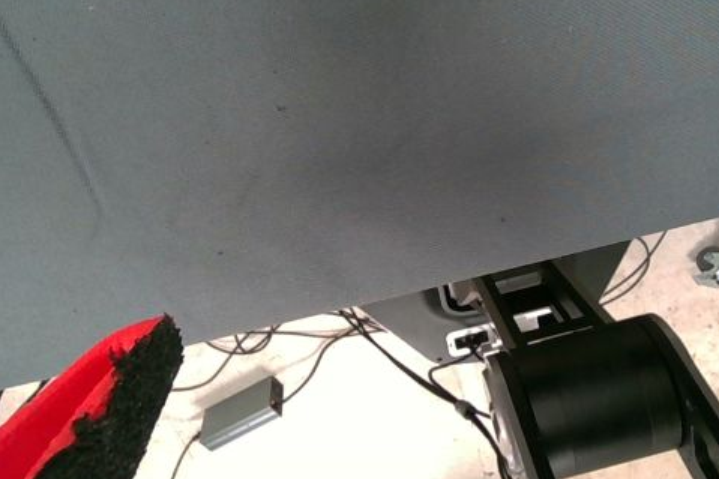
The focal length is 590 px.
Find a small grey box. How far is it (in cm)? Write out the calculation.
Position in the image: (246, 410)
Edges: (200, 435), (282, 392)
Size in the image = sqrt((282 - 200)**2 + (435 - 392)**2) = 93 px
Real size ~ 22.9 cm
Depth = focal length * real size / size in the image = 590 * 22.9 / 93 = 145.3 cm
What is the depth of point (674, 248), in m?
1.373
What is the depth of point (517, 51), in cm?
19.5
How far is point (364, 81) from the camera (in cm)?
19.2
